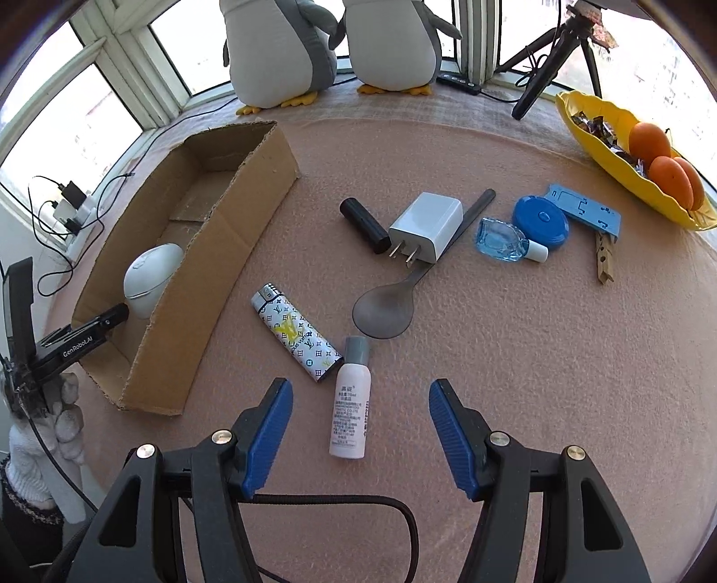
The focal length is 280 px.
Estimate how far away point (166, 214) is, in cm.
26.1
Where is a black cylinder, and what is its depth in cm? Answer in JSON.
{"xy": [363, 220], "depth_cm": 19.6}
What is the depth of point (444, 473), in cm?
14.0
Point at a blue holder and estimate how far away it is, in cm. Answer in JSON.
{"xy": [582, 208], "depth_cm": 17.1}
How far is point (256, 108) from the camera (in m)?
0.339
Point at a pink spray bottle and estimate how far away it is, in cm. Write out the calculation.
Location: (352, 403)
Endpoints: (334, 395), (369, 399)
Span in pixels = √((369 - 334)² + (399 - 395)²) = 35 px
Real span ≈ 2.0 cm
Depth = focal length × real span / span in pixels = 280 × 2.0 / 35 = 16.0 cm
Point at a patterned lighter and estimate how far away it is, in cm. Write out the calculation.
Location: (295, 337)
Endpoints: (281, 343), (306, 319)
Span in pixels = √((306 - 281)² + (343 - 319)²) = 35 px
Real span ≈ 2.3 cm
Depth = focal length × real span / span in pixels = 280 × 2.3 / 35 = 18.4 cm
